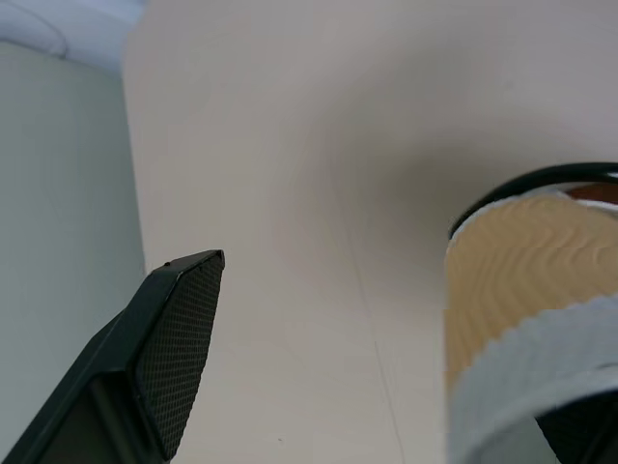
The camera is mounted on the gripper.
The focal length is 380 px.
Q1. Say whether the surface at (556, 279) sits closer to the lens than the surface at (59, 42) does. Return a boolean.
A1. true

Q2. How far into the scene is the surface at (605, 265), counting from the camera in mm?
A2. approx. 75 millimetres

Q3. Taking depth into account, what's the distance between the surface at (605, 265) and the surface at (556, 279) in mm?
A3. approx. 9 millimetres

Q4. Tell me how far it is between the surface at (533, 281) and the surface at (59, 42). (Unit: mm)
A4. approx. 991 millimetres

Q5. Depth-wise, which is further back, the surface at (348, 188) or the surface at (533, 281)?
A5. the surface at (348, 188)

